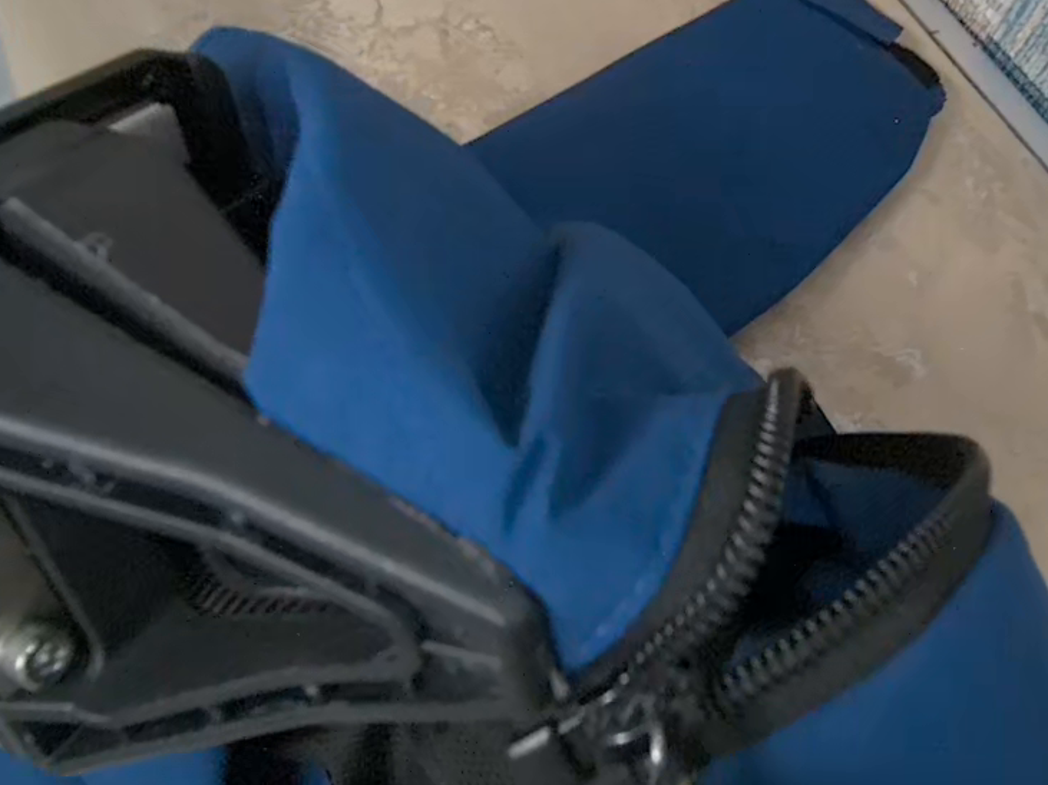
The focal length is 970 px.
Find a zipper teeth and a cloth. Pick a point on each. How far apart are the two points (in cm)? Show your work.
Zipper teeth: pixel (776, 416), depth ≈ 10.6 cm
Cloth: pixel (536, 272), depth ≈ 12.1 cm
Offset across the image ≈ 3.2 cm
Depth offset = 12.1 − 10.6 = 1.5 cm
Distance = √(offset across the image² + depth offset²) = √(3.2² + 1.5²) = 3.5 cm
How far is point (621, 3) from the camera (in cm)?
56.5
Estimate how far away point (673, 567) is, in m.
0.095
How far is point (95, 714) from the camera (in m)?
0.117
